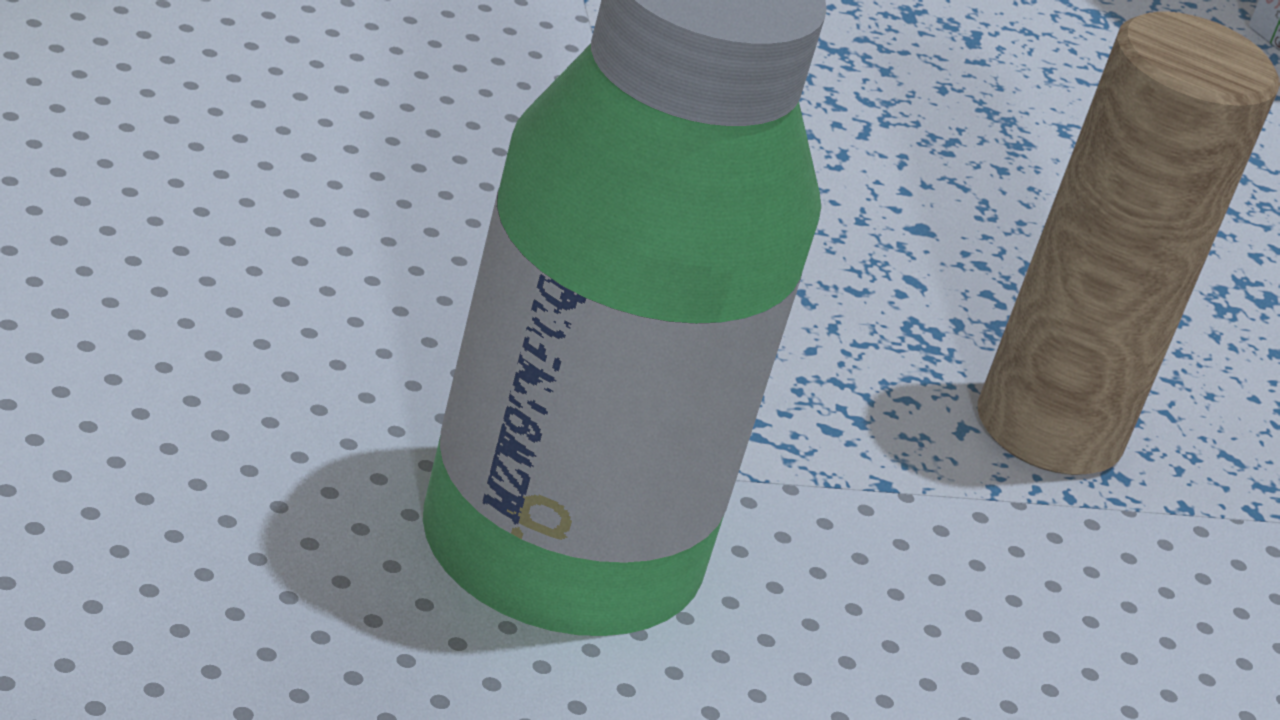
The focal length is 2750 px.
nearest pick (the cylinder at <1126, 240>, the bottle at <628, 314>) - The bottle
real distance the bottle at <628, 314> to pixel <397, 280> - 10.5 centimetres
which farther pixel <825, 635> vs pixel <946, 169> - Pixel <946, 169>
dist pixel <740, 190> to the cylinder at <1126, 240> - 9.6 centimetres
